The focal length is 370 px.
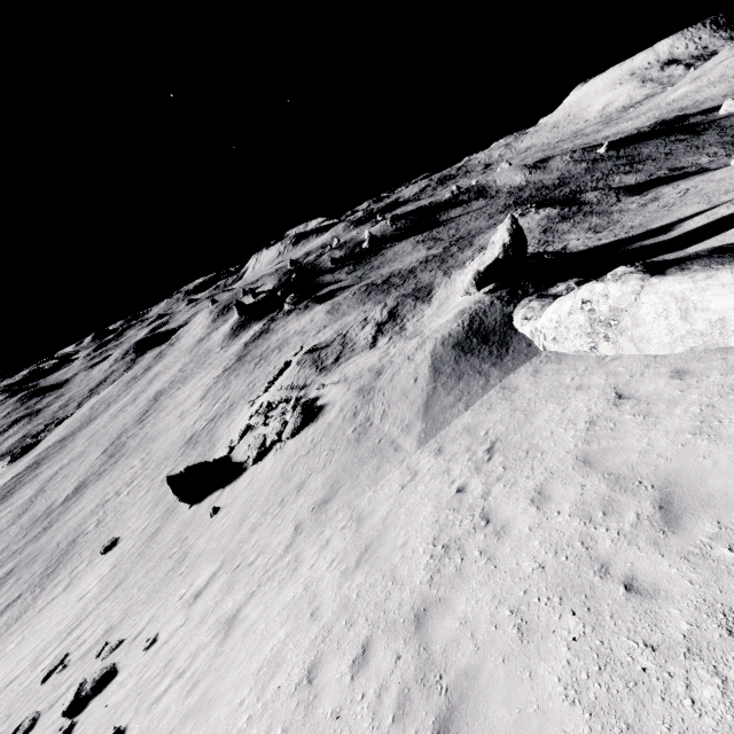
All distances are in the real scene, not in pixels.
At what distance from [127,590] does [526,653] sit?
64.3 ft

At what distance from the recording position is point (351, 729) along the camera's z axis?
5000mm

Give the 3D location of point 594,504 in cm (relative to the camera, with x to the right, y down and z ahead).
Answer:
(367, 221, 591)

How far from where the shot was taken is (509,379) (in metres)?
12.5

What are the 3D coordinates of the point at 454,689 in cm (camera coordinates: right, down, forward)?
(111, 410, 466)

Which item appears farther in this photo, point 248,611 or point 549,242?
point 549,242

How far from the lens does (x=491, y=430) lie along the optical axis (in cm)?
1015

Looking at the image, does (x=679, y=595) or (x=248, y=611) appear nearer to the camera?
(x=679, y=595)

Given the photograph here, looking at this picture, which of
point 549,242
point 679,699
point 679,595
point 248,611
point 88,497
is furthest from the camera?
point 88,497

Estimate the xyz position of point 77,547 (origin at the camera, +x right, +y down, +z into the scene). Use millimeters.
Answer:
(-25102, 15658, 31812)

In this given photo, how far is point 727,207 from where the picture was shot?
18781 mm

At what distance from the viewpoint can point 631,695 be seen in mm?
3576

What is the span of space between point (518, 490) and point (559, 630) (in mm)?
3020

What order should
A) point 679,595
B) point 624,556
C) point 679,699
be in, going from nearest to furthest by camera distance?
point 679,699 < point 679,595 < point 624,556

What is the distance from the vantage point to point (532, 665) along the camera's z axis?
14.3 ft

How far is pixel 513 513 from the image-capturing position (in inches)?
270

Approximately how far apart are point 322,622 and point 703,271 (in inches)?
444

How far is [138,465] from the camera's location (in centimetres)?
4116

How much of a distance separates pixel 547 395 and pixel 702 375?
11.0ft

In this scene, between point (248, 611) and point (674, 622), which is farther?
point (248, 611)

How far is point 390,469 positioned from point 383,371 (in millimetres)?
8382

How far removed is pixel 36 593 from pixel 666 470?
41.2 meters

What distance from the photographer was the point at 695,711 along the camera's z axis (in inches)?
127
